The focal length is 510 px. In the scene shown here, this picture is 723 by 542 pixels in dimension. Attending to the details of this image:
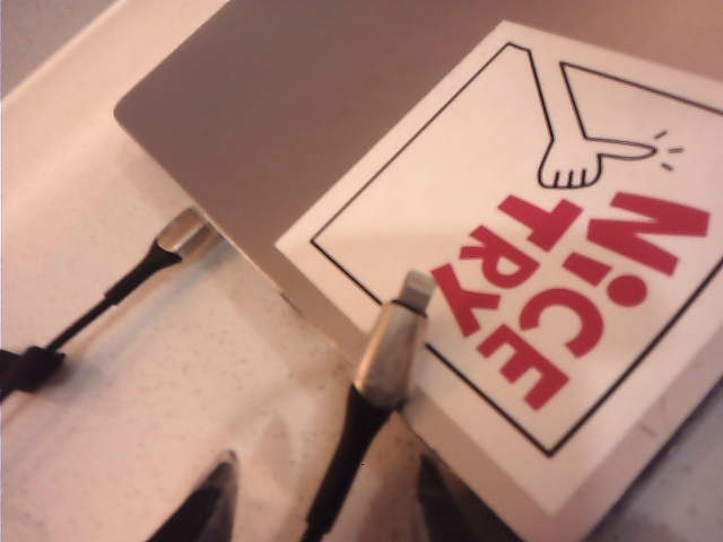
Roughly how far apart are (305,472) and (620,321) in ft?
0.261

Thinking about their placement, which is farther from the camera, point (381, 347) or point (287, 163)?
point (287, 163)

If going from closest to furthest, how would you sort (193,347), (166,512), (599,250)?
(599,250), (166,512), (193,347)

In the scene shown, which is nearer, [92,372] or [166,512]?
[166,512]

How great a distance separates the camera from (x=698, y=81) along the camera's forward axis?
111 millimetres

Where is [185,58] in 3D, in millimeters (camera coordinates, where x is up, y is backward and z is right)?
(88, -212, -76)

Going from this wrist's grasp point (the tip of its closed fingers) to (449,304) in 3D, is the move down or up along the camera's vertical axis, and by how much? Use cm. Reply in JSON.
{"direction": "up", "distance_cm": 3.1}

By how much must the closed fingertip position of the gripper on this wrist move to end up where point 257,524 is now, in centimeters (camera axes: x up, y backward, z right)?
(-2.2, -2.8, -1.8)

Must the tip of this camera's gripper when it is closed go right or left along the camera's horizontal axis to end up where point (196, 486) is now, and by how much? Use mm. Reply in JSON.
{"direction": "left", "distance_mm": 36}

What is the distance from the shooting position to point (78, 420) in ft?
0.535

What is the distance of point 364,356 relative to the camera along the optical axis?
3.85 inches

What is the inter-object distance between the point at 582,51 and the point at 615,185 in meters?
0.044

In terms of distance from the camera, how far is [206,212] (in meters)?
0.156

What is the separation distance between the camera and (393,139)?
0.457 feet

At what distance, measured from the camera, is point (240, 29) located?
0.678ft

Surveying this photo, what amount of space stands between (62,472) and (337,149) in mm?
127

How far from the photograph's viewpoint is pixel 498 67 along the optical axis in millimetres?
138

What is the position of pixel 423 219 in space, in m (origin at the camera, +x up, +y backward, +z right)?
(0.013, -0.121, 0.012)

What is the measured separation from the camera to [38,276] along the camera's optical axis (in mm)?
214

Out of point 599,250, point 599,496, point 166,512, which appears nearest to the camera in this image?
point 599,496

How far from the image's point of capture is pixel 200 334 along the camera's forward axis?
0.530 feet

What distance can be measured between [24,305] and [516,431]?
0.667 ft

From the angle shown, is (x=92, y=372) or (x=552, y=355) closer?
(x=552, y=355)

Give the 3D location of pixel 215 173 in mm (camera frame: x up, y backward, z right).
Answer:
(32, -164, -50)

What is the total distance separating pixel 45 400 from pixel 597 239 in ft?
0.581

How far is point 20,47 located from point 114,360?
0.262 m

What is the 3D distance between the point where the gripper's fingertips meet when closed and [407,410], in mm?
20
